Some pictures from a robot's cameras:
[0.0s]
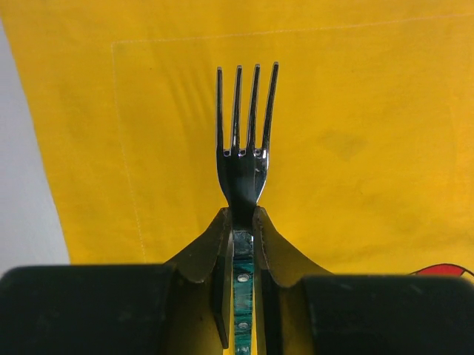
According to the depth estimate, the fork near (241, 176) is 12.8 cm from the camera.
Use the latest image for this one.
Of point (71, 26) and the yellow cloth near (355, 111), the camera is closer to point (71, 26).
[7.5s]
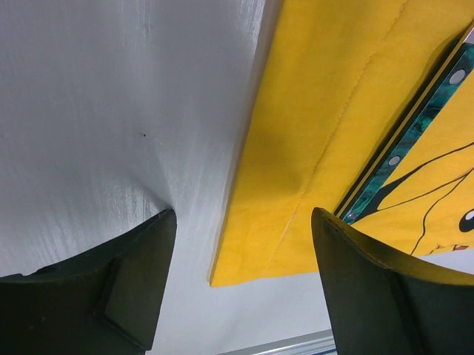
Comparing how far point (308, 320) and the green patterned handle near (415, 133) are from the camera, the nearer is the green patterned handle near (415, 133).
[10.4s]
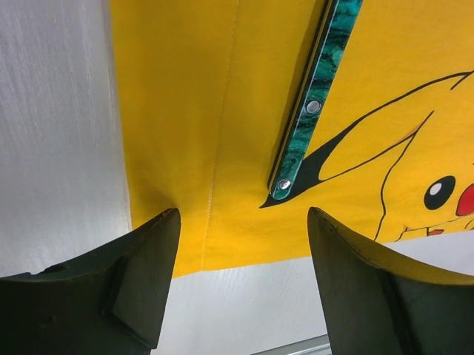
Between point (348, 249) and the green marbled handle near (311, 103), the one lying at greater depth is the green marbled handle near (311, 103).
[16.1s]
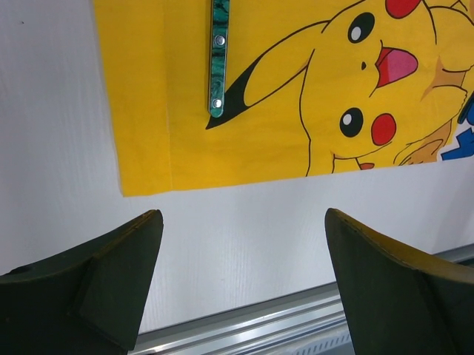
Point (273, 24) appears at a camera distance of 22.4 cm.
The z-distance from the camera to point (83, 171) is 22.3 cm.
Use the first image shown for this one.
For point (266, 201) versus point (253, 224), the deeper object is point (266, 201).
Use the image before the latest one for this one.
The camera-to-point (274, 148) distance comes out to 14.7 cm.
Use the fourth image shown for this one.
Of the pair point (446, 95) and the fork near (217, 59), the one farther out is point (446, 95).
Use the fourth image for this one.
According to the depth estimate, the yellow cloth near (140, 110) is 21.6 cm from the camera.
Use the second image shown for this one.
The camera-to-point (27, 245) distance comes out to 13.7 cm.
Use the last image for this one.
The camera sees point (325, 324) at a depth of 44.8 cm.
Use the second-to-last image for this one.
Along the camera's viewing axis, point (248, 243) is 19.0 cm out.
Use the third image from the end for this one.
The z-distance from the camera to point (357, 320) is 8.9 cm.
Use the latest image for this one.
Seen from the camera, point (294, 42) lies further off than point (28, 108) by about 4.3 cm.
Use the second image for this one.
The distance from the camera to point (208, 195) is 14.4 cm.
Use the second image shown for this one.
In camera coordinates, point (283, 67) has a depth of 10.5 cm.
